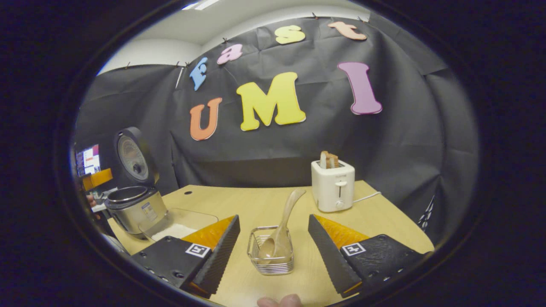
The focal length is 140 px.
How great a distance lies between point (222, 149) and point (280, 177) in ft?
1.32

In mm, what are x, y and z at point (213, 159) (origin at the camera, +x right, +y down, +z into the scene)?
(-383, -47, 851)

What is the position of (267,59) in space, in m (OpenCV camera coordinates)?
(-0.031, -0.708, 0.603)

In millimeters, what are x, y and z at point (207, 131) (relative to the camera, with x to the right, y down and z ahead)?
(-430, -258, 844)

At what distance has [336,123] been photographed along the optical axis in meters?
0.57

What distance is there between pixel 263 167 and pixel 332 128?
41.5 cm

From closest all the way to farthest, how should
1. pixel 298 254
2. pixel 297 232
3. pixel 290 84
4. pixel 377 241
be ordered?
pixel 377 241 < pixel 298 254 < pixel 297 232 < pixel 290 84

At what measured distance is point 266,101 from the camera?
0.66m

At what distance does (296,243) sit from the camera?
30.6 cm

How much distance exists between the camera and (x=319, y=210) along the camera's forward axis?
461 mm

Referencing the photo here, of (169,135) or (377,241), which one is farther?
(169,135)

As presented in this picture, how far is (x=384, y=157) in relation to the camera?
1.736 ft

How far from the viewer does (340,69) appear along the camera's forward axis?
472mm

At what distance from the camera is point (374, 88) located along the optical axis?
1.438 ft

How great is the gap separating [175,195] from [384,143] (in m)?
1.24

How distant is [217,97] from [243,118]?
294mm

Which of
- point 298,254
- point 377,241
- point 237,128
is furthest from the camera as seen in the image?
point 237,128

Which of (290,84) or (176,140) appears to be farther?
(176,140)

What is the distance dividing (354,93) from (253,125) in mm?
554

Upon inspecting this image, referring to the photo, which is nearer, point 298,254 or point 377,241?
point 377,241

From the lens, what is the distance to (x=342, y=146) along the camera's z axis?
0.60 m

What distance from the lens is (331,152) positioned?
620 mm

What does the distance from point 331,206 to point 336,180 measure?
10.5cm
